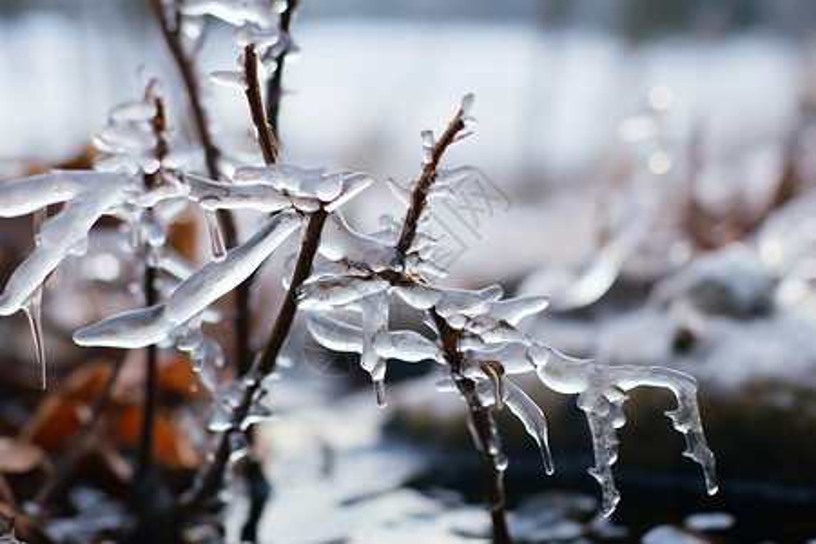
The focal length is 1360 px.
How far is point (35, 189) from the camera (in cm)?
33.7
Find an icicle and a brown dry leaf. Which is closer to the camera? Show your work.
Icicle: pixel (37, 330), depth ≈ 36.9 cm
Brown dry leaf: pixel (162, 437), depth ≈ 55.9 cm
Depths: 36.9 < 55.9
Answer: icicle
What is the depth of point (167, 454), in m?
0.555
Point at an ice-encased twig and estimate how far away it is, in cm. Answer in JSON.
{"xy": [189, 292], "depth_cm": 34.6}
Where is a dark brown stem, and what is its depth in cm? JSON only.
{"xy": [262, 367], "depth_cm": 39.1}
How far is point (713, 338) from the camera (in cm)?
61.3
